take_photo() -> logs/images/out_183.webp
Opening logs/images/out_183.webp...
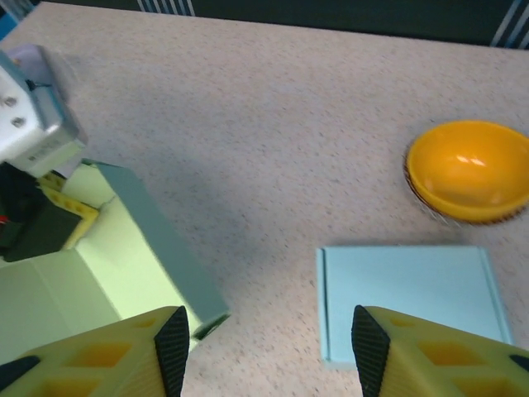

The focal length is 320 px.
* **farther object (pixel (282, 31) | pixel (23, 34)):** pixel (23, 34)
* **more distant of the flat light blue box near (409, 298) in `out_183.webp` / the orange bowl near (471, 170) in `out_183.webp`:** the orange bowl
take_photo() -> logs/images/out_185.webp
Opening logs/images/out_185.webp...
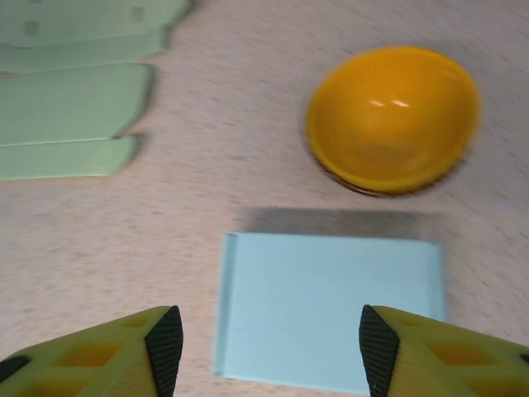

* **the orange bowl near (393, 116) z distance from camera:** 25.3 centimetres
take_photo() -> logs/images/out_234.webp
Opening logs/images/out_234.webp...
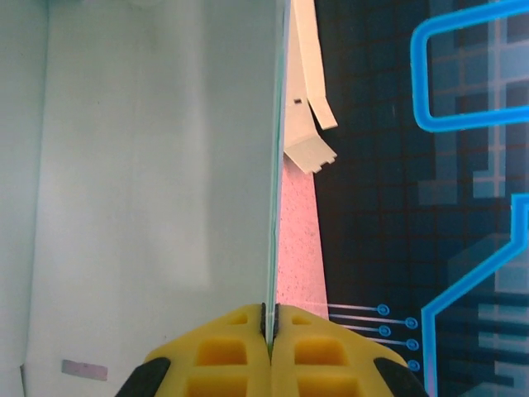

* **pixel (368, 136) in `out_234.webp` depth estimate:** 44.0 centimetres
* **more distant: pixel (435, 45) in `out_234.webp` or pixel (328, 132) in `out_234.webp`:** pixel (328, 132) in `out_234.webp`
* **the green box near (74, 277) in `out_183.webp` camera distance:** 27.9 centimetres
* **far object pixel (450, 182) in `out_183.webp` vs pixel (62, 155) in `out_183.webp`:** pixel (450, 182) in `out_183.webp`
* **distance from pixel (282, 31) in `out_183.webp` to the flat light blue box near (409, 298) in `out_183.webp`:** 46.7 centimetres
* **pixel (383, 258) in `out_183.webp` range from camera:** 30.3 centimetres
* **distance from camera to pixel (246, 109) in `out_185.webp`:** 32.8 centimetres
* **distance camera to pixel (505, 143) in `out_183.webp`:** 31.4 centimetres
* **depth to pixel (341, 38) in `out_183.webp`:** 52.0 centimetres
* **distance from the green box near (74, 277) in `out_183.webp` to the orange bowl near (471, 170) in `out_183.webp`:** 39.6 centimetres
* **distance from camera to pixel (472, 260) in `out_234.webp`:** 42.8 centimetres
